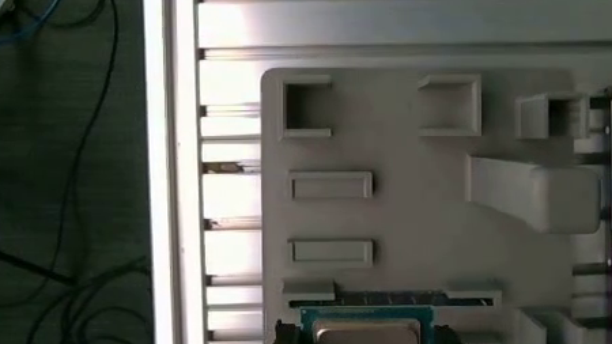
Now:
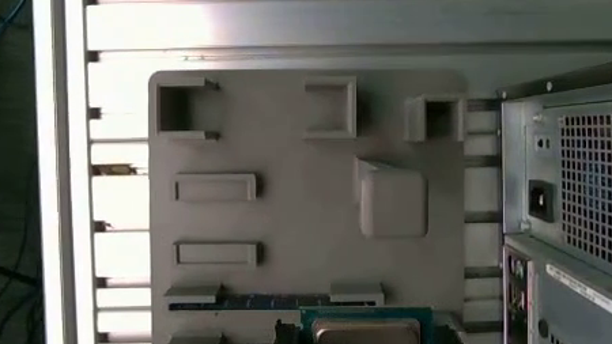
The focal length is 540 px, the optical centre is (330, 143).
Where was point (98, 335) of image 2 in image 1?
[207, 332]
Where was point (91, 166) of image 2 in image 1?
[202, 164]
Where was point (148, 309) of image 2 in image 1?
[260, 307]
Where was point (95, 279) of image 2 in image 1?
[205, 277]
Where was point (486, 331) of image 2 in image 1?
[592, 327]
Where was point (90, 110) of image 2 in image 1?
[200, 108]
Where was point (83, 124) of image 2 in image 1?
[193, 122]
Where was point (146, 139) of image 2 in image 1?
[257, 137]
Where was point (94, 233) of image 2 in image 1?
[204, 231]
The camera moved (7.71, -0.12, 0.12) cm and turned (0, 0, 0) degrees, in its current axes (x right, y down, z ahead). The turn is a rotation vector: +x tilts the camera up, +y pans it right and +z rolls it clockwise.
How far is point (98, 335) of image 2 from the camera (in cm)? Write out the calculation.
Same point in image 1: (207, 332)
Lens distortion: small
With the camera's turn undone = (207, 332) rotated by (0, 0, 0) degrees = (207, 332)
Parallax in x = 207 − 98 = 109 px
Pixels from centre = 207 − 330 = -123 px
Depth = (focal length × move right − pixels from centre × move ahead) / parallax = (540 × 7.71 − (-123) × 0.12) / 109 = (4163.4 − (-14.76)) / 109 = 4178.16 / 109 = 38.3 cm
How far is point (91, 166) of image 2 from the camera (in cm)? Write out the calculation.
Same point in image 1: (202, 164)
Lens distortion: small
With the camera's turn undone = (202, 164) rotated by (0, 0, 0) degrees = (202, 164)
Parallax in x = 202 − 91 = 111 px
Pixels from centre = 202 − 330 = -128 px
Depth = (focal length × move right − pixels from centre × move ahead) / parallax = (540 × 7.71 − (-128) × 0.12) / 111 = (4163.4 − (-15.36)) / 111 = 4178.76 / 111 = 37.6 cm
